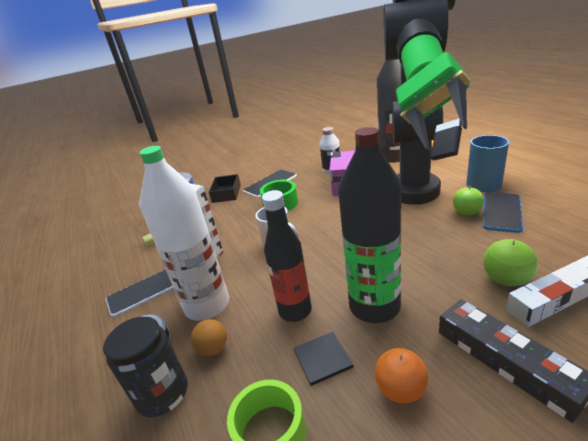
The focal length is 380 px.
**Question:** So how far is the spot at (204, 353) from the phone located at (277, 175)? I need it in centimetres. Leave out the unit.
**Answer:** 66

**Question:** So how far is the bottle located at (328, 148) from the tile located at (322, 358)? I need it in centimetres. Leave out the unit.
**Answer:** 65

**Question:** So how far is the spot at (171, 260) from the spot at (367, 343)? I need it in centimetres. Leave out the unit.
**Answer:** 34

